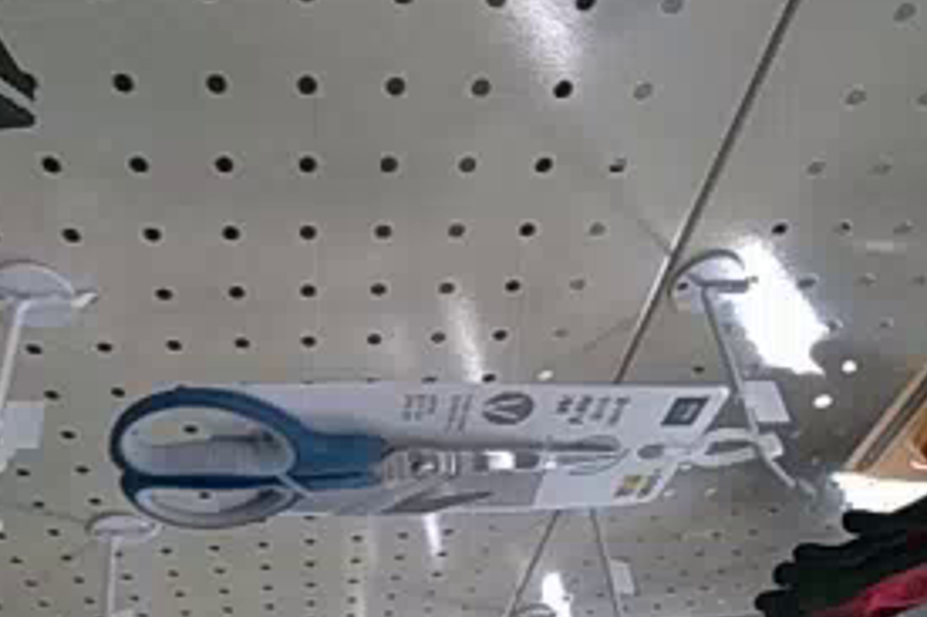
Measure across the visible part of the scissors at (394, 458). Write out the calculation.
True size ≈ 17.5 cm
Endpoints: (112, 458), (618, 458)
Size in pixels = 618 - 112 = 506 px
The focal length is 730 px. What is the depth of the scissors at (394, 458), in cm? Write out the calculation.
Depth = focal length · true size / size in pixels = 730 · 17.5 / 506 = 25.2 cm
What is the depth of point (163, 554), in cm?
44.5
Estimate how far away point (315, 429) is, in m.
0.24
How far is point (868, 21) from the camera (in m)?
0.24
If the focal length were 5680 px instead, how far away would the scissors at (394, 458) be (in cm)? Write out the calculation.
Depth = focal length · true size / size in pixels = 5680 · 17.5 / 506 = 196.4 cm
